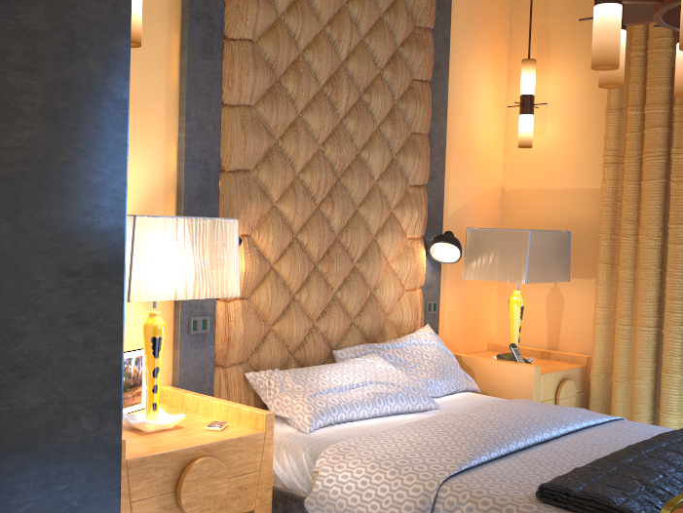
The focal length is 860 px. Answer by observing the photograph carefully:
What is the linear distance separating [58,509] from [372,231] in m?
2.82

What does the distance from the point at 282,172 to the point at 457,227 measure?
1605mm

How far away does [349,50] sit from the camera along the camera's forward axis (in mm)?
4390

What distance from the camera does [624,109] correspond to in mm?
4935

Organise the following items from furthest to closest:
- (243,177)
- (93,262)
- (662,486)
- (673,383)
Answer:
(673,383) > (243,177) > (662,486) > (93,262)

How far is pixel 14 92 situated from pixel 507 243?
133 inches

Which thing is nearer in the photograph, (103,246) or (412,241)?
(103,246)

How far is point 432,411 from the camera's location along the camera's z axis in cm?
420

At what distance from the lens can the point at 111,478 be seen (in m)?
2.12

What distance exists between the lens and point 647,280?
4.77 metres

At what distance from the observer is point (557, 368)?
5.00 m

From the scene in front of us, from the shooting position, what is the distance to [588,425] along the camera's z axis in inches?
154

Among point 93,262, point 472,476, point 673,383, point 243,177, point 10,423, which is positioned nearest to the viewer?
point 10,423

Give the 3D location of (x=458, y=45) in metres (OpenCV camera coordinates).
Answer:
(0.70, -1.27, 5.22)

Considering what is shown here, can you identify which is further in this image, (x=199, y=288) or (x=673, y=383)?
(x=673, y=383)

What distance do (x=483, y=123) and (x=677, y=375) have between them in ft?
6.26

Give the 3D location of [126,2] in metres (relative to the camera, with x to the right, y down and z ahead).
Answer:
(-0.52, -0.61, 2.09)

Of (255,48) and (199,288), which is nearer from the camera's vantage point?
(199,288)

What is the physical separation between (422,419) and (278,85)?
1.67 m

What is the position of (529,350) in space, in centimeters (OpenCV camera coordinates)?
(118, 59, 542)

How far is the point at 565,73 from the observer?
17.5ft

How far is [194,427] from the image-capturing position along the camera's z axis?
327 cm

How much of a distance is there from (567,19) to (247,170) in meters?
2.51
